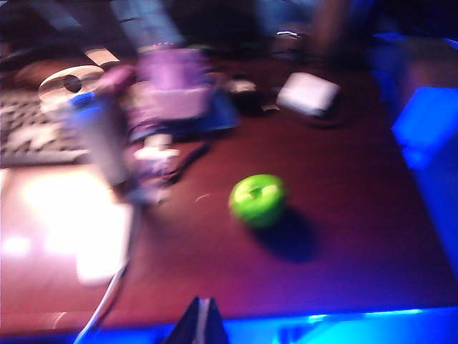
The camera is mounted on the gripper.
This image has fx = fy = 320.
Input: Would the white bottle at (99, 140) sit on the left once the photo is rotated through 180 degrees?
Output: No
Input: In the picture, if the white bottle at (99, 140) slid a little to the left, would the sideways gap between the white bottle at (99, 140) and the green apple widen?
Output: Yes
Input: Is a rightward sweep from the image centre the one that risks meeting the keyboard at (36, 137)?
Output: No
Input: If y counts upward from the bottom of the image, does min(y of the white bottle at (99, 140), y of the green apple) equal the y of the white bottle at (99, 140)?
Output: No
